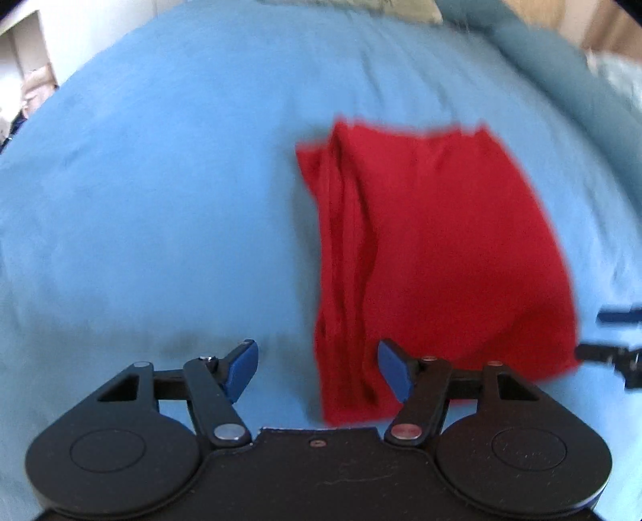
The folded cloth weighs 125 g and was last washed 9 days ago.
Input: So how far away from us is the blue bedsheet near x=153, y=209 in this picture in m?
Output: 0.194 metres
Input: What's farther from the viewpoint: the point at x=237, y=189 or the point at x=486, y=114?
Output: the point at x=486, y=114
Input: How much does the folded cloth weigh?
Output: 125 g
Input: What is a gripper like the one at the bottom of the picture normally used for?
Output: Grasping and picking things up
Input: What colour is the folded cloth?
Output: The folded cloth is red.
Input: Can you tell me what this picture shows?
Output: A black gripper with two blue-tipped fingers is in front of a folded red cloth lying on a large blue fabric surface, with part of another dark device at the right edge.
